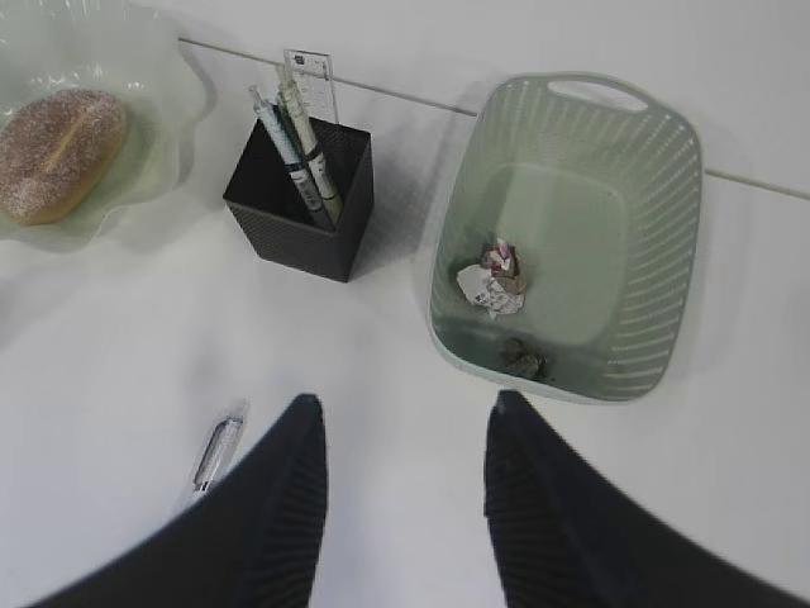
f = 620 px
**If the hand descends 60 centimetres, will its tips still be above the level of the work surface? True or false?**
false

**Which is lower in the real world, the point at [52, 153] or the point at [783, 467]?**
the point at [783, 467]

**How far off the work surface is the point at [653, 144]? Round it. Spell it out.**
six centimetres

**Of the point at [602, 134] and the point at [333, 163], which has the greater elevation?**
the point at [333, 163]

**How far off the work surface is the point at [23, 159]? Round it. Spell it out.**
six centimetres

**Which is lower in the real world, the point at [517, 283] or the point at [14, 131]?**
the point at [517, 283]

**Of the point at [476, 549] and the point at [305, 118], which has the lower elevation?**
the point at [476, 549]

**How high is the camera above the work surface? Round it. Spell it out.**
forty-five centimetres

